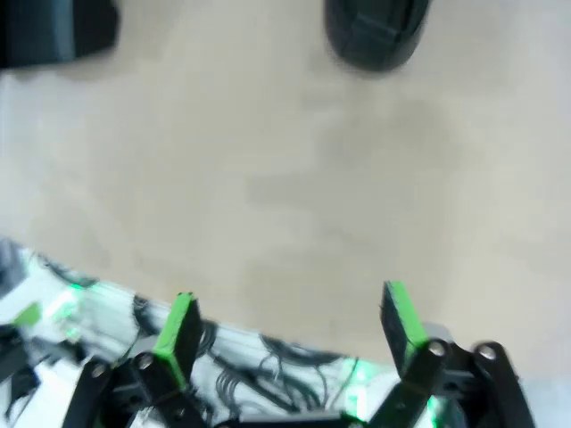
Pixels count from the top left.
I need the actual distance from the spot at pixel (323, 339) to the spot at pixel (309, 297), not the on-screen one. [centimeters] 5.7
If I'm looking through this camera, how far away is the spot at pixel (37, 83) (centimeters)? 32.9
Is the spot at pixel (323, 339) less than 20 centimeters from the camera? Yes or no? No.
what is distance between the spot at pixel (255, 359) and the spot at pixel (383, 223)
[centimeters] 42.4
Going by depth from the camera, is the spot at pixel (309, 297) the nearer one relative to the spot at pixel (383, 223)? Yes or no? No.
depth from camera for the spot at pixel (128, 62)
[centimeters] 31.6
